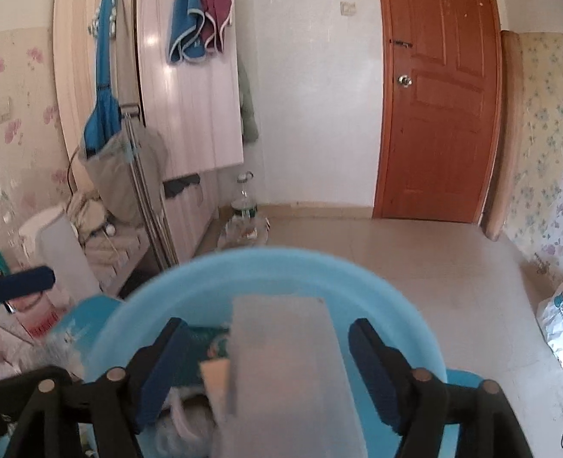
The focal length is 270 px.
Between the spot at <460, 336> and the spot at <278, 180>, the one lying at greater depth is the spot at <278, 180>.
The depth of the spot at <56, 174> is 67 cm.
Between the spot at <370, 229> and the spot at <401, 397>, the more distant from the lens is the spot at <370, 229>.
